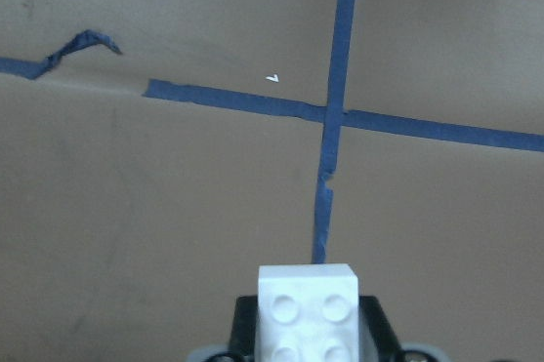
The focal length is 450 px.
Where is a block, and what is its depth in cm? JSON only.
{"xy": [307, 332], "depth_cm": 13.9}
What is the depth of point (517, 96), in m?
0.268
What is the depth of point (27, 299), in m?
0.240
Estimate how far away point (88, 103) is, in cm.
24.4
